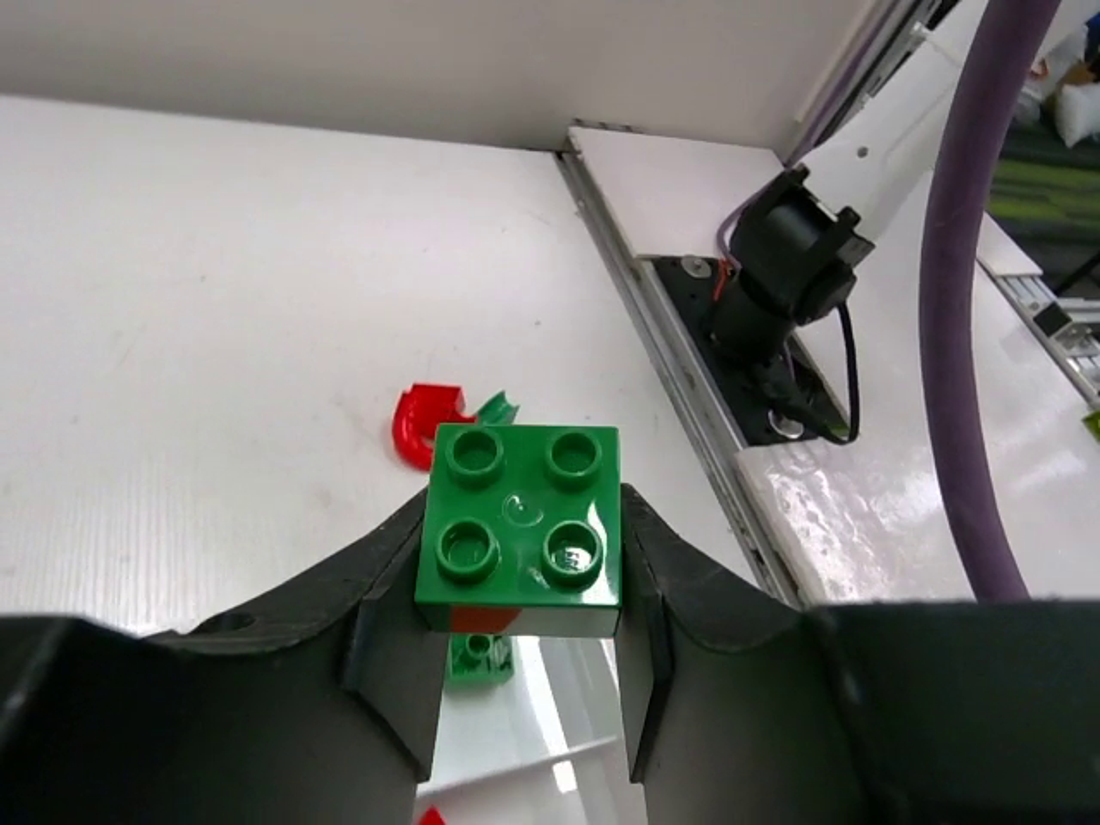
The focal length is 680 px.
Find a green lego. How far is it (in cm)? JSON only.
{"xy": [521, 550], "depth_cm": 10.9}
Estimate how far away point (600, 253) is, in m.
0.588
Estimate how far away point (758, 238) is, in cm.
46.1
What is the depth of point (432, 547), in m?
0.110
